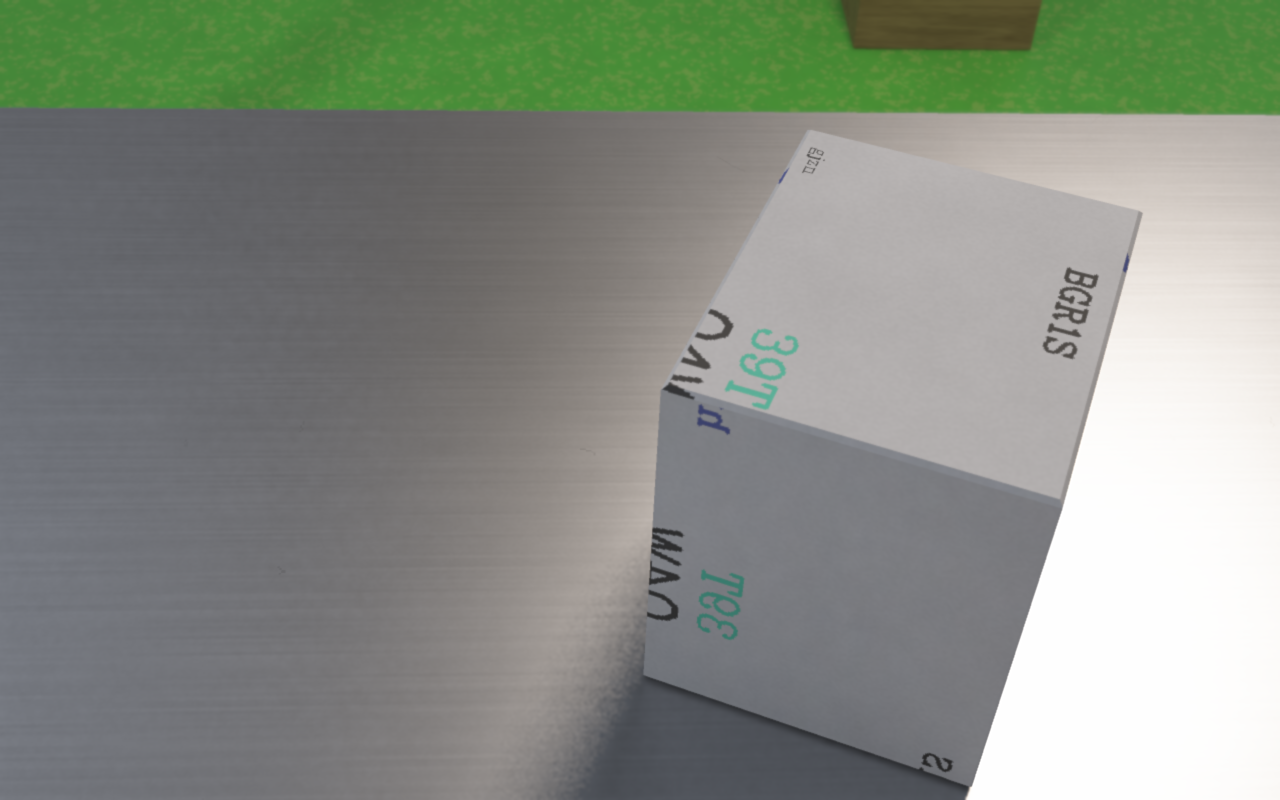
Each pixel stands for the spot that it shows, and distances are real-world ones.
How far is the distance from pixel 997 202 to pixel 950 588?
7.0 cm

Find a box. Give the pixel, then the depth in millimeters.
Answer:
(879, 447), 224 millimeters

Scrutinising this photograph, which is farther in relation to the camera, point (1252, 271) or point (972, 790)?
point (1252, 271)

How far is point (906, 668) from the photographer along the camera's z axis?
25.2cm

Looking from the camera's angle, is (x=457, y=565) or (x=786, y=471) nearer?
(x=786, y=471)

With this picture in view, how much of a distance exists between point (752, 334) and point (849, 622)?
4.9cm

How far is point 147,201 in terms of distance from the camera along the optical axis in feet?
1.227

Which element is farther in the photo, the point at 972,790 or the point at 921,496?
the point at 972,790

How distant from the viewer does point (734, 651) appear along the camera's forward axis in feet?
0.870

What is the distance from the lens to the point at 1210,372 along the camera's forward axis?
344 millimetres

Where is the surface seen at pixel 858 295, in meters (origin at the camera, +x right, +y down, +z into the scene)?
(0.034, -0.016, 0.247)

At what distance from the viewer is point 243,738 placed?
0.880 ft

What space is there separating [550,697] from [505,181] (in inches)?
5.97

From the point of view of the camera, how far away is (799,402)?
229mm

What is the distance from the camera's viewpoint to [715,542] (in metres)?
0.249

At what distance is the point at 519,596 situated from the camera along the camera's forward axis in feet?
0.959

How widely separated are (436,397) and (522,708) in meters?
0.080

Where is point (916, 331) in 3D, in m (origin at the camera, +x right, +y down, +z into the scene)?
(0.042, -0.010, 0.242)
